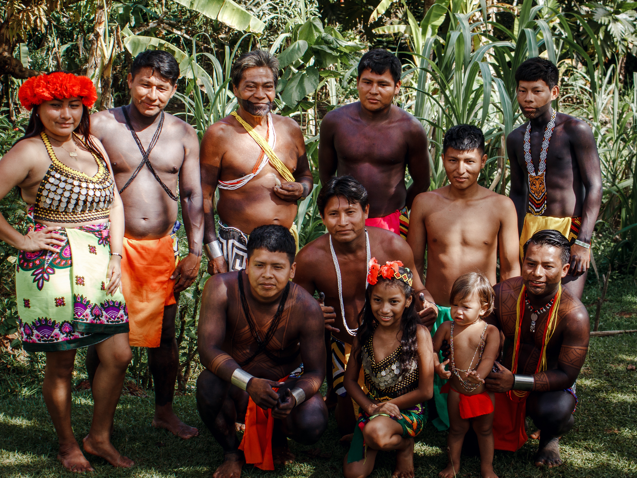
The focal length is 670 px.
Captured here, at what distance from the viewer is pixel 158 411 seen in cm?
361

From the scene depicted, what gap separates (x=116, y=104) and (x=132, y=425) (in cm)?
1153

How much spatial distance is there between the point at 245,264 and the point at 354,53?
3.92 metres

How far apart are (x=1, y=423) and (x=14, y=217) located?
4.17 ft

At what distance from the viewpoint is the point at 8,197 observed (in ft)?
13.6

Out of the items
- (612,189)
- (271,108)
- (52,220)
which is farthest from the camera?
(612,189)

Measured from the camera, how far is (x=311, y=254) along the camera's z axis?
3425 millimetres

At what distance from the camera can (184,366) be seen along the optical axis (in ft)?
14.1

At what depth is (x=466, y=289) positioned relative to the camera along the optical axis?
9.76 ft

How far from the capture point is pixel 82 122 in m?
3.04

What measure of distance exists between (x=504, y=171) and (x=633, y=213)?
1678mm

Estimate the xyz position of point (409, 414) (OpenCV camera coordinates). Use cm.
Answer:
(41, 79, 304)

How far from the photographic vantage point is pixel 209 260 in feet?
11.9

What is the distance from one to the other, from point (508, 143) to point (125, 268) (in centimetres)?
224

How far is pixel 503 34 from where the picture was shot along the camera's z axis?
33.8 ft

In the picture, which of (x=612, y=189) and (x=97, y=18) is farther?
(x=97, y=18)

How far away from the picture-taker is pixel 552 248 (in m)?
2.97

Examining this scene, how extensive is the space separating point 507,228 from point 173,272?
173 centimetres

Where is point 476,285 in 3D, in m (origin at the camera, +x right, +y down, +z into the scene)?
(0.71, 0.21, 2.98)

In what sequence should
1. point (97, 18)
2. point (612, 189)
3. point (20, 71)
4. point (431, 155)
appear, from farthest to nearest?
point (20, 71)
point (97, 18)
point (612, 189)
point (431, 155)

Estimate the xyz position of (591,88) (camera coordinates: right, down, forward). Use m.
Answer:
(2.90, -1.60, 7.06)

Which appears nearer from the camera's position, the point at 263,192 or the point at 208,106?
the point at 263,192

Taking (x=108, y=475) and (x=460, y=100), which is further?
(x=460, y=100)
